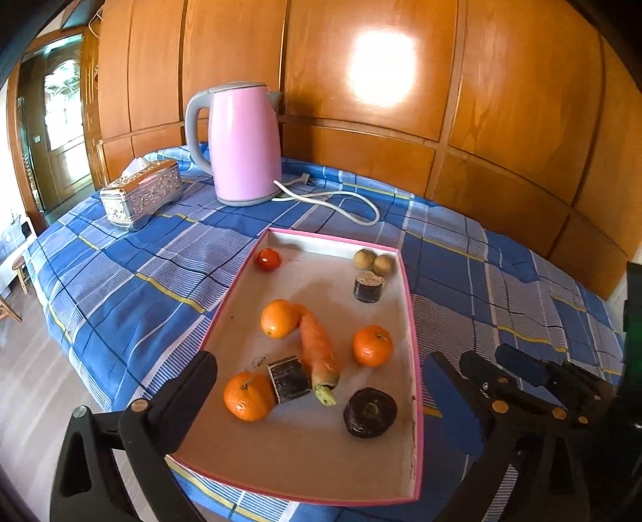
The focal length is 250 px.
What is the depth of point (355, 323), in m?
0.26
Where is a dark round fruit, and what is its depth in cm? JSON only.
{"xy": [371, 410], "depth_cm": 16.9}
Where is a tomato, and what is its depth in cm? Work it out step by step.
Position in the image: (268, 259)
Endpoints: (258, 253), (278, 266)
Size in pixels = sqrt((278 - 258)**2 + (266 - 253)**2) = 24 px
Actual size ~ 3.0 cm
Depth = focal length * actual size / size in pixels = 250 * 3.0 / 24 = 31.2 cm
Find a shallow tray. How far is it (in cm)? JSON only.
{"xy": [299, 453], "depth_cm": 15.7}
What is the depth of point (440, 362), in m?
0.10
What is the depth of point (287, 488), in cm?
13.4
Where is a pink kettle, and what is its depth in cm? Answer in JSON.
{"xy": [244, 167], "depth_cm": 40.7}
